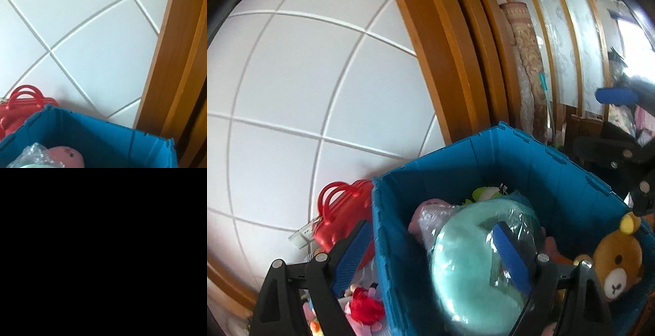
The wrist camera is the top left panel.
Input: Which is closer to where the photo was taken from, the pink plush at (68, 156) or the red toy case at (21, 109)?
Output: the pink plush
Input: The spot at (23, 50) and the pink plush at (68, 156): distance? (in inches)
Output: 20.8 inches
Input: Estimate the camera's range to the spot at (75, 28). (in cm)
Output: 65.5 centimetres
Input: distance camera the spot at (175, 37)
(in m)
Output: 0.538 metres
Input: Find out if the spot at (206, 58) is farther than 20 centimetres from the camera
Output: yes
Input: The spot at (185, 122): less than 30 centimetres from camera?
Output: no
